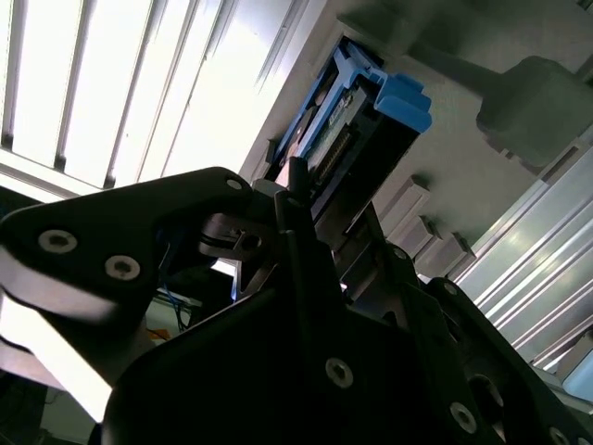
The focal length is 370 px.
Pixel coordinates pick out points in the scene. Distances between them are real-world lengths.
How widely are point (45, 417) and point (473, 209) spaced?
2.260m

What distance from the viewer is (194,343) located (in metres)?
0.069

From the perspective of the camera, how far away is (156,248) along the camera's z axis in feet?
0.252

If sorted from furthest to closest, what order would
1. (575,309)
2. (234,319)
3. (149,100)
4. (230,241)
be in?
(575,309) > (149,100) > (230,241) > (234,319)

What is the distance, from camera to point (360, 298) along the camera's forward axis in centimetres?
12.5

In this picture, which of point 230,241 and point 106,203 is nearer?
point 106,203

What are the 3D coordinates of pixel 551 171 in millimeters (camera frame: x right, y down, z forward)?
(181, -35, 257)

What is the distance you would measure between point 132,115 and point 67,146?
0.208 feet

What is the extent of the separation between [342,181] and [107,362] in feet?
0.307

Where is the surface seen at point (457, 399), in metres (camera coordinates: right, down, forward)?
(0.032, 0.035, 0.072)

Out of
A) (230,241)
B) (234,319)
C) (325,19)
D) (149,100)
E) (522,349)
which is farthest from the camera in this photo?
(522,349)

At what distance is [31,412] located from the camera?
1785 millimetres

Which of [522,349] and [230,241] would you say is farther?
[522,349]

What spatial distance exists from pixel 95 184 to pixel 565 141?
0.313 m

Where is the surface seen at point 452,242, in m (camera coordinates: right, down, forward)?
(0.132, 0.018, 0.307)

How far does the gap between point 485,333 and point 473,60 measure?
0.203 m

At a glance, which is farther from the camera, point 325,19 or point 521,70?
point 325,19

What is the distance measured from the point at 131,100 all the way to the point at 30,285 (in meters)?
0.235

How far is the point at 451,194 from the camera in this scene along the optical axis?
29.2cm

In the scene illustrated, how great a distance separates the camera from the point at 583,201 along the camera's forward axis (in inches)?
11.81

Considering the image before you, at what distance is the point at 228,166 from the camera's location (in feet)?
0.955

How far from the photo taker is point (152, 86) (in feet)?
0.850

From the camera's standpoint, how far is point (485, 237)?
320mm
